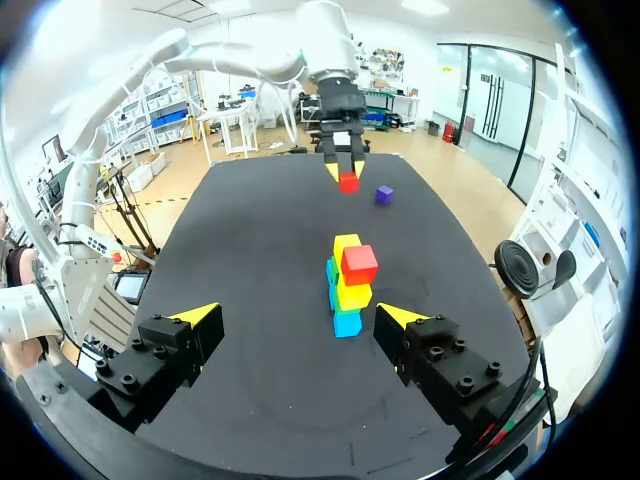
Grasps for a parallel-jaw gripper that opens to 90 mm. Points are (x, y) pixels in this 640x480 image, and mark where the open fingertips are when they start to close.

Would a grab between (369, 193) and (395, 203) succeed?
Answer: Yes

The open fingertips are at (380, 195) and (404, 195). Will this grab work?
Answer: No

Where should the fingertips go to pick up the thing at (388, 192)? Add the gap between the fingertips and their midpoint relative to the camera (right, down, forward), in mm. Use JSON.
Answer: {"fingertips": [[370, 197], [396, 196]], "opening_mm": 69, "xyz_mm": [184, -86, 479]}

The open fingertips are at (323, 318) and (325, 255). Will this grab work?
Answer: No

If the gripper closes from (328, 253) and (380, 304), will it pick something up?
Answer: Yes

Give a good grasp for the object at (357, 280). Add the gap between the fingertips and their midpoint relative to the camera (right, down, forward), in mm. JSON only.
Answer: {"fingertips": [[332, 285], [381, 283]], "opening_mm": 54, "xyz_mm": [54, 55, 215]}

